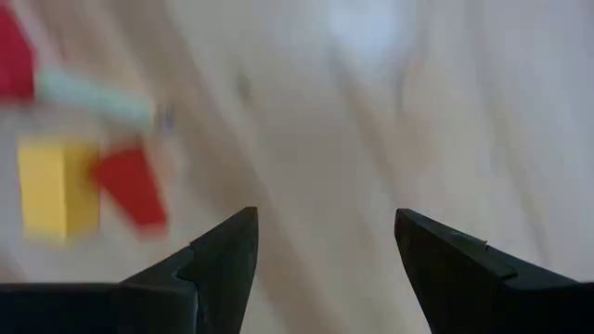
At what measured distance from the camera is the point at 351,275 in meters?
0.206

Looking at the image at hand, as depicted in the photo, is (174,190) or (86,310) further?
(174,190)

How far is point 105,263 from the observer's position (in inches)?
8.94

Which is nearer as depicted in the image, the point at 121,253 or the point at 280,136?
the point at 280,136

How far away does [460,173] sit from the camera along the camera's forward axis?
0.595ft

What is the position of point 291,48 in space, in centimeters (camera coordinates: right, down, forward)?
(-0.5, -7.0, 17.5)

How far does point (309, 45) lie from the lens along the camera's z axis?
174 mm

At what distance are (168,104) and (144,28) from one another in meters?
0.047

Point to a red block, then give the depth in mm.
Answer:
(131, 186), 196 mm

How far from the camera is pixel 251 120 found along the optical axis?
0.617 ft

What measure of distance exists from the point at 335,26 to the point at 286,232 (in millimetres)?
131

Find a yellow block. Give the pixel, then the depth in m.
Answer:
(56,186), 0.183 m

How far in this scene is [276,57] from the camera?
0.178 metres

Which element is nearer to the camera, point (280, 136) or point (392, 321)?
point (280, 136)

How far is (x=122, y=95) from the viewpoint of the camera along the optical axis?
17.3 cm

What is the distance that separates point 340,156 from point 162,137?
0.381 ft

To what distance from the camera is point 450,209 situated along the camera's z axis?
0.615 feet

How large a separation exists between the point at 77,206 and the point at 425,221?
0.706ft

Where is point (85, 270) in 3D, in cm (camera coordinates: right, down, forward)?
(-16.6, 7.8, 23.1)
